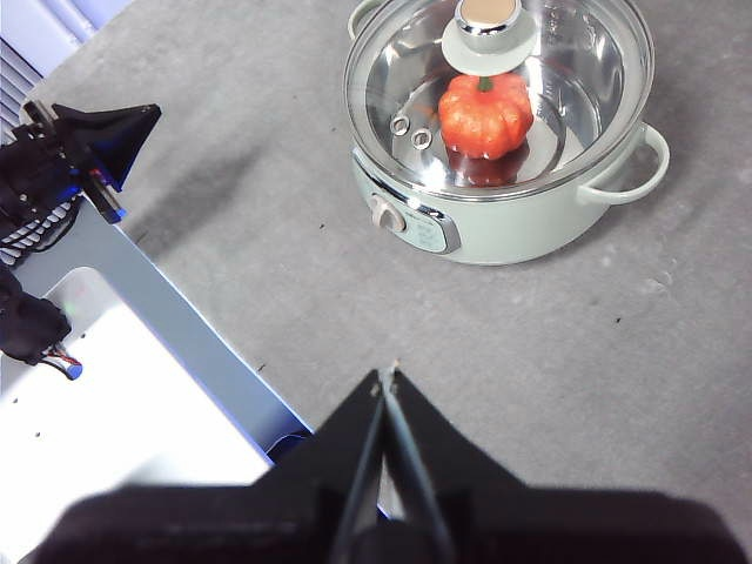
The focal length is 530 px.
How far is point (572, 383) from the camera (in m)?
0.450
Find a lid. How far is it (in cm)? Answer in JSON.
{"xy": [577, 72], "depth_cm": 47.2}
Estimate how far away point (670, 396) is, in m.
0.431
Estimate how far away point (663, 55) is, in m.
0.552
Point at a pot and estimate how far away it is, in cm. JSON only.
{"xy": [507, 222], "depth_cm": 40.1}
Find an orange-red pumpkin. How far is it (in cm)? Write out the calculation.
Pixel: (484, 116)
Opposite edges: (438, 118), (532, 116)
Span in the image = √((532 − 438)² + (118 − 116)²) = 94 px
Physical span ≈ 7.9 cm
Distance = focal length × physical span ÷ span in the image = 530 × 7.9 ÷ 94 = 44.5 cm
